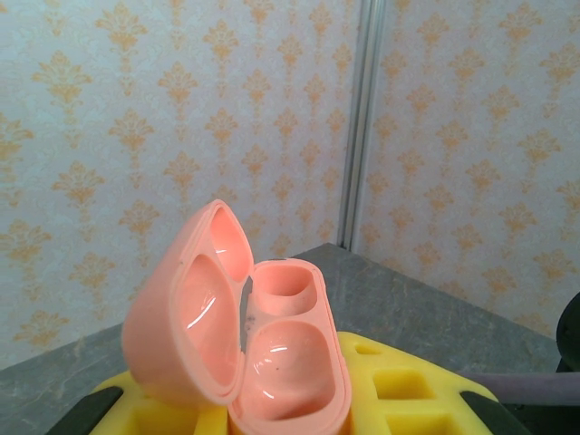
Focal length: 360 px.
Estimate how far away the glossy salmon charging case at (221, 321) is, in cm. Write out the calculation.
Physical size ≈ 4.0 cm
Edges: (151, 276), (349, 405)
Size in the image = sqrt((349 - 151)^2 + (405 - 276)^2) = 236 px
Depth = focal length * physical size / size in the image = 360 * 4.0 / 236 = 6.1 cm
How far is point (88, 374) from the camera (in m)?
0.442
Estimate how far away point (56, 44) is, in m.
0.391
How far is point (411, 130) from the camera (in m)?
0.716
